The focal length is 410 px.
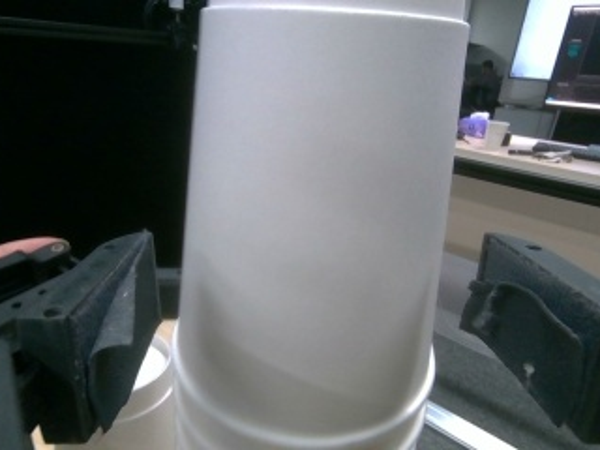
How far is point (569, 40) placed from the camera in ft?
5.210

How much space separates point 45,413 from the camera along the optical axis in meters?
0.070

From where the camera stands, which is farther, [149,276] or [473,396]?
[473,396]

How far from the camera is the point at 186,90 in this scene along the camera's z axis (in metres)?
1.337

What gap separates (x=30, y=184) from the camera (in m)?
1.022

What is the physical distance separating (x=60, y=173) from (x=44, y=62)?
0.283 m

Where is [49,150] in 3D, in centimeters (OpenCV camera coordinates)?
(-66.0, -19.6, 103.7)

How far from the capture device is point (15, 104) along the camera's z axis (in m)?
0.940

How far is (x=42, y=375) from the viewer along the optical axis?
6.7cm

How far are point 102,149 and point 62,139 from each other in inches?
4.58

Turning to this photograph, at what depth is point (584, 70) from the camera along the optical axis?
1578mm

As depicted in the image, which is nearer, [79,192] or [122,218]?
[79,192]

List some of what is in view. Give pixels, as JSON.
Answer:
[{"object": "top cup", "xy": [314, 216]}]

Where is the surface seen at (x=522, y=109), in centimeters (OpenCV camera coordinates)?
(220.5, -114.9, 415.9)

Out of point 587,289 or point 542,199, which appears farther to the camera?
point 542,199

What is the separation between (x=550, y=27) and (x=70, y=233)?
4.331 meters

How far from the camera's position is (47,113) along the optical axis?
3.302ft

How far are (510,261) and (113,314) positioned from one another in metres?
0.080
